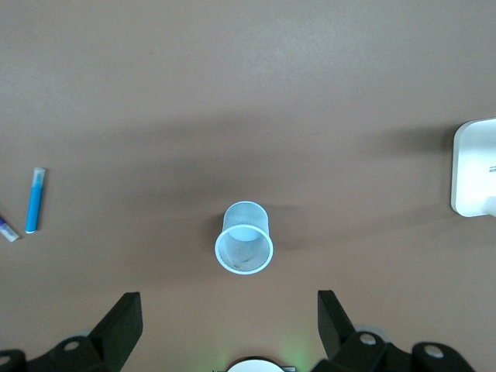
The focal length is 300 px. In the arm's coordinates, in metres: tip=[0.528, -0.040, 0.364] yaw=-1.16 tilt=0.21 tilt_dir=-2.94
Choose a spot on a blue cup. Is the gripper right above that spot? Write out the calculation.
Blue cup: pixel (243, 244)
Going straight down, the gripper lands at: (250, 154)
Error right in the picture ≈ -0.014 m
Error up in the picture ≈ -0.165 m
Picture right, in the arm's axes = (cos(yaw), sin(yaw)) = (cos(-1.16), sin(-1.16)) = (0.399, -0.917)
Picture up, in the arm's axes = (-sin(yaw), cos(yaw)) = (0.917, 0.399)
Move = error right × picture right + error up × picture up = -0.014 × (0.399, -0.917) + (-0.165) × (0.917, 0.399) = (-0.157, -0.053) m
Goal = tip + move = (0.528, -0.040) + (-0.157, -0.053) = (0.371, -0.093) m
Distance to move = √((-0.157)² + (-0.053)²) = 0.166 m
Lined up (within 0.02 m)? 0.166 ≥ 0.02, so no
